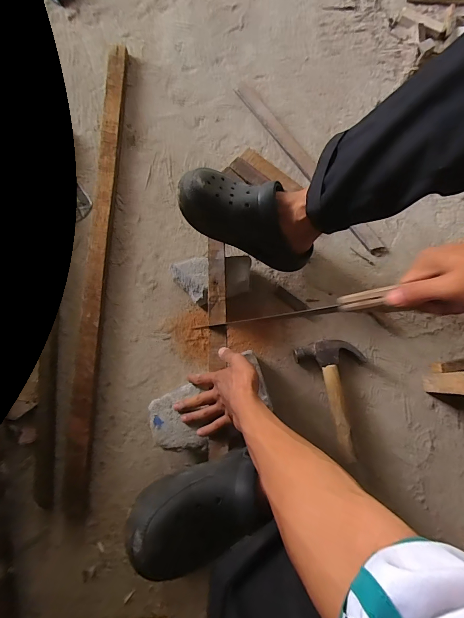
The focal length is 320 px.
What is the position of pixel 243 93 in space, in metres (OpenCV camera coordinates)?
(0.026, -0.493, 0.727)

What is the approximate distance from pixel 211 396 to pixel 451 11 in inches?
40.64

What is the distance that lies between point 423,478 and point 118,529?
554mm

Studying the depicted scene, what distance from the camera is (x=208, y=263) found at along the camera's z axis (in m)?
0.571

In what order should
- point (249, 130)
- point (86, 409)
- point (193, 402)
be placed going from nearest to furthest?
point (193, 402), point (86, 409), point (249, 130)

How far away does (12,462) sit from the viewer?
1.882 feet

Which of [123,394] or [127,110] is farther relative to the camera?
[127,110]

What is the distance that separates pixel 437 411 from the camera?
586 millimetres

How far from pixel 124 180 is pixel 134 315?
1.004 feet

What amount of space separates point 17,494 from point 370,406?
67.4cm

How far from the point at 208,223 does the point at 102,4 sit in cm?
72.0

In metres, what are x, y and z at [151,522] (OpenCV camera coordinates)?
(-0.095, 0.250, 0.367)

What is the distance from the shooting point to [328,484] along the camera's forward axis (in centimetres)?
24.6

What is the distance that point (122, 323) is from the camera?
2.103ft

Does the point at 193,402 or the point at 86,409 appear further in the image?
the point at 86,409

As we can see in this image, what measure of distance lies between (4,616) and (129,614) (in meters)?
0.205

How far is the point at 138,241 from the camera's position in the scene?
668mm

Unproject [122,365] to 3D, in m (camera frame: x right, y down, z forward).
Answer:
(-0.216, 0.111, 0.621)

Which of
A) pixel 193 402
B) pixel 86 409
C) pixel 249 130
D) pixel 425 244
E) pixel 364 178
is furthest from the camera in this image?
pixel 249 130

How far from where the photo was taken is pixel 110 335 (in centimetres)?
63.9

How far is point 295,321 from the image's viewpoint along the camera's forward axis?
0.631 m

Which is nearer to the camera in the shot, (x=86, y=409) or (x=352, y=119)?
(x=86, y=409)

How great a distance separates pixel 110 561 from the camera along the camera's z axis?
55.0 cm
